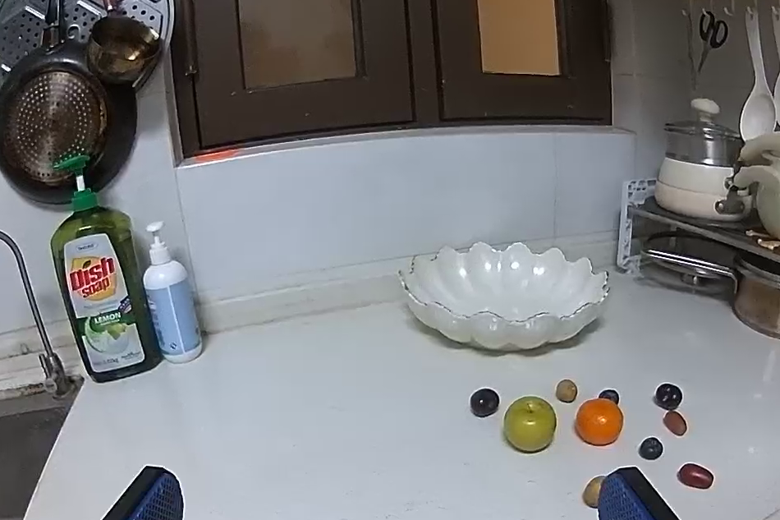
If the robot picked up the pump bottle @ (172, 309), it would carry it to the green apple by moving it to the right in the frame.
Horizontal move in the image needed to bring the dish soap bottle @ (102, 288) to the orange @ (598, 420): right.
The dish soap bottle @ (102, 288) is the target; the vertical direction the green apple needs to travel in the image is up.
the on-screen vertical direction for getting the dish soap bottle @ (102, 288) to the orange @ (598, 420) is down
